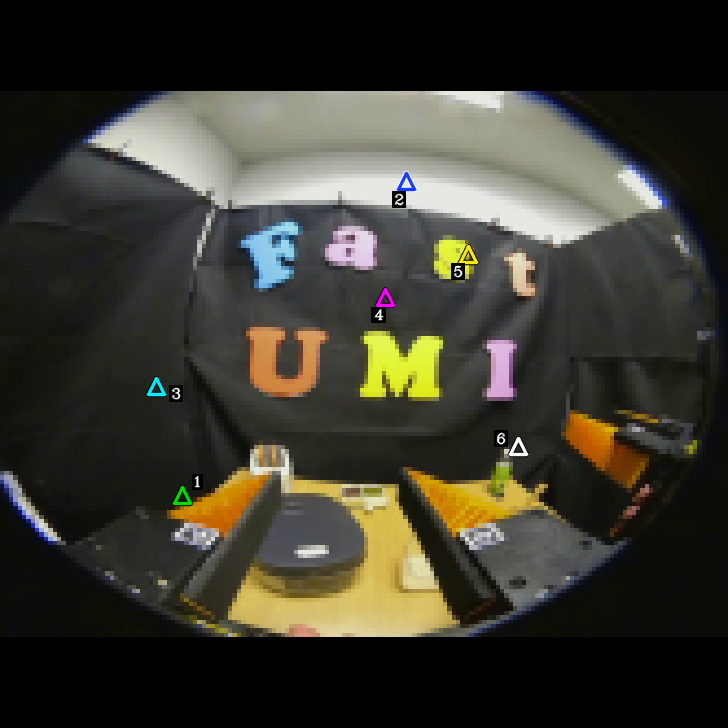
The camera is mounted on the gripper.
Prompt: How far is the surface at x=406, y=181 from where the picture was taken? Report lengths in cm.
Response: around 106.1 cm

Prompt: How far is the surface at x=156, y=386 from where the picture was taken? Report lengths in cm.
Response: around 70.0 cm

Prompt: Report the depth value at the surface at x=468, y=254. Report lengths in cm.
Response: around 97.5 cm

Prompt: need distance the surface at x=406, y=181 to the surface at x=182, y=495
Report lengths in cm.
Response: around 212.1 cm

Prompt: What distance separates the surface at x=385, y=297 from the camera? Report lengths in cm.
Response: around 97.5 cm

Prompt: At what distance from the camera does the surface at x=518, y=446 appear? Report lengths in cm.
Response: around 91.6 cm

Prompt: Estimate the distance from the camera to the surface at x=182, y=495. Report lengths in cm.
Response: around 72.4 cm

